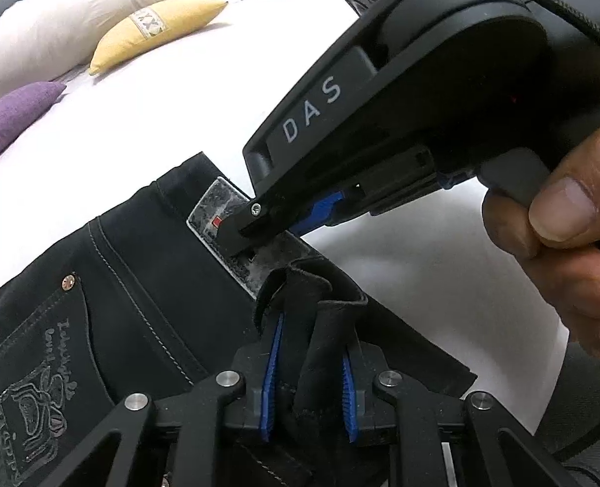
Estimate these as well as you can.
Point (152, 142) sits 14in from the camera.
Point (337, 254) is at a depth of 8in.
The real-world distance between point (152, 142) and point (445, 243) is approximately 14in.
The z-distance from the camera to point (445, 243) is 8in.
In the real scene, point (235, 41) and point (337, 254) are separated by 26in, point to point.
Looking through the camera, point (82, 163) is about 14in away.
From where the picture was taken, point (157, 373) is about 5in away.
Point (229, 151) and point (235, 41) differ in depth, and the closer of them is point (229, 151).
